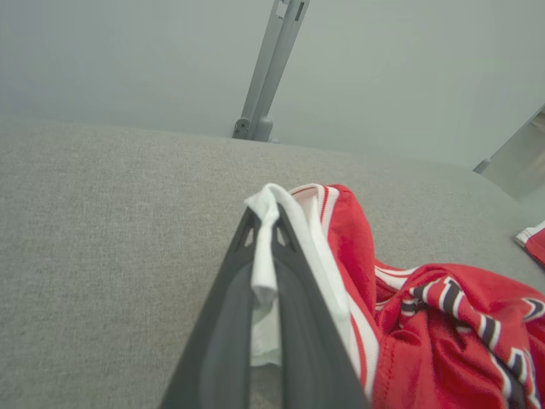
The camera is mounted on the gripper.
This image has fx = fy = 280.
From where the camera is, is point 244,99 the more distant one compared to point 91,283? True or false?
True.
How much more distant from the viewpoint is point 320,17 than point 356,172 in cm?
Roughly 12.8 cm.
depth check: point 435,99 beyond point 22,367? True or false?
True.
